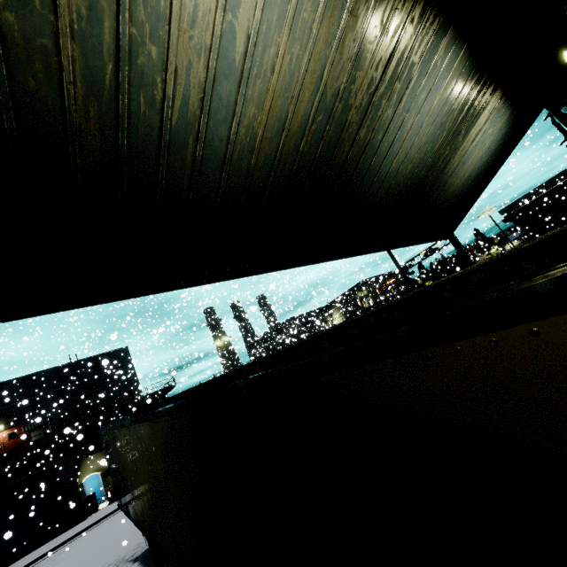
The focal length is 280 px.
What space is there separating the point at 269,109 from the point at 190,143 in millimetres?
1318

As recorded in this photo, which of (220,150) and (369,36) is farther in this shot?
(369,36)

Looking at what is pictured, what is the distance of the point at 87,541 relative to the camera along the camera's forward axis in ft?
52.5

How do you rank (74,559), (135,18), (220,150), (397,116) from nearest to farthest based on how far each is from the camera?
(135,18) < (220,150) < (397,116) < (74,559)

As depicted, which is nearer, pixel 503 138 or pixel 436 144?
pixel 436 144

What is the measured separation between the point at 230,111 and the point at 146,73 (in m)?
1.11

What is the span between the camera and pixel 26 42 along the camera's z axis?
7.99 ft

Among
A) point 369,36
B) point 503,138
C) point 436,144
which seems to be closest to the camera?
point 369,36

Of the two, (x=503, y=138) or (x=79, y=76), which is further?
(x=503, y=138)

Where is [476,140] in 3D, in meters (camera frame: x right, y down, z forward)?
(6.46, -4.80, 9.51)

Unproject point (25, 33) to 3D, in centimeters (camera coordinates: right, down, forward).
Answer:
(-219, -212, 240)

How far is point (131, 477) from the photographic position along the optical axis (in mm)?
7055

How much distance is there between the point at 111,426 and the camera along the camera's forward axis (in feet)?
26.7

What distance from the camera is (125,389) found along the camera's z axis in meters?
34.6

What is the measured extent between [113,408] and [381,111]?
3617 cm

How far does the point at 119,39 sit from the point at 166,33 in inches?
19.4

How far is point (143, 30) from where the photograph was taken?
2.84 m

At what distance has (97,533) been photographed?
16.7 m

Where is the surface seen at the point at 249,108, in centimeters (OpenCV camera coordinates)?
(-48, -247, 401)

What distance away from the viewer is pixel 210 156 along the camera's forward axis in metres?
4.09

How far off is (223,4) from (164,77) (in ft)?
3.33

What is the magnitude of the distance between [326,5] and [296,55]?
2.25ft

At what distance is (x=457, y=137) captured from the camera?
8547 mm
